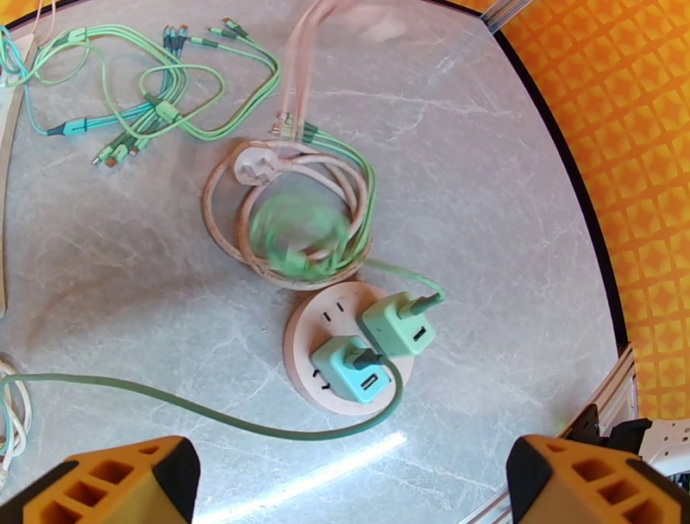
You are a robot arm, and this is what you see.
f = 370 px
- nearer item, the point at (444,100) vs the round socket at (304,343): the round socket at (304,343)
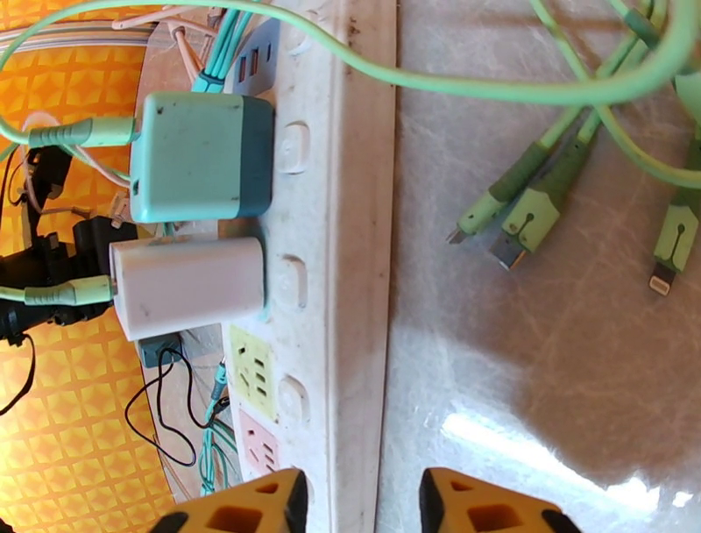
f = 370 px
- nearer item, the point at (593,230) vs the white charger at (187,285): the point at (593,230)
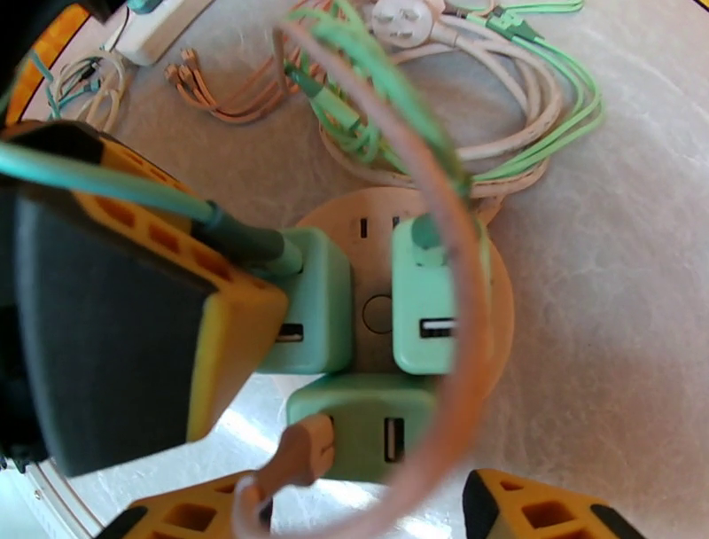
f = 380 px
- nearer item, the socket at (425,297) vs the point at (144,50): the socket at (425,297)
